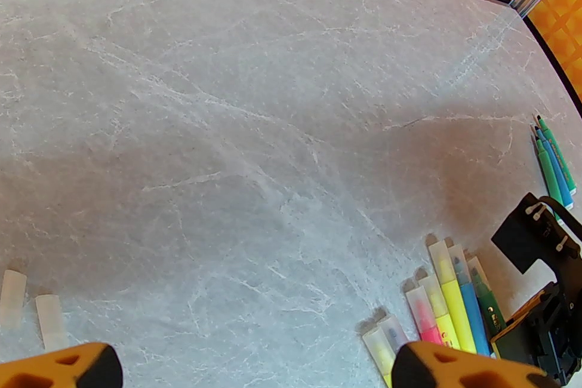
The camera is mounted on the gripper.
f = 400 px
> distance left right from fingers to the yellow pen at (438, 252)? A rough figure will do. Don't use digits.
Right: one hundred seventy-two millimetres
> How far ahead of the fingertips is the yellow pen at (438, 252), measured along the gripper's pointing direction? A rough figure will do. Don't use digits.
One hundred sixty-six millimetres
